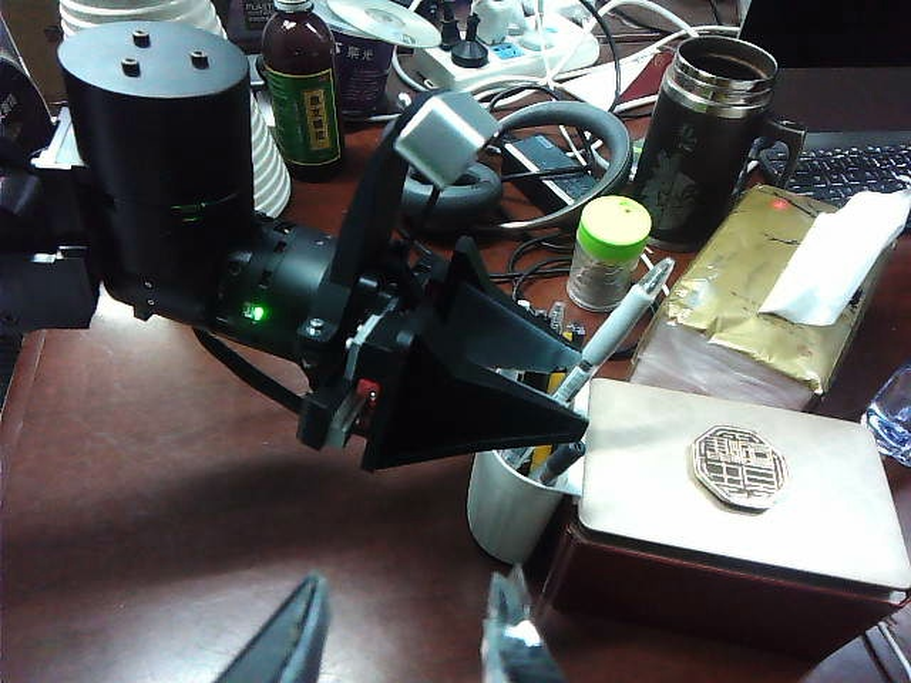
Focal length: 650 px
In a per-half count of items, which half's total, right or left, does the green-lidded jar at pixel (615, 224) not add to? left
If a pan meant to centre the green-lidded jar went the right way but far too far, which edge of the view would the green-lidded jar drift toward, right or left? left
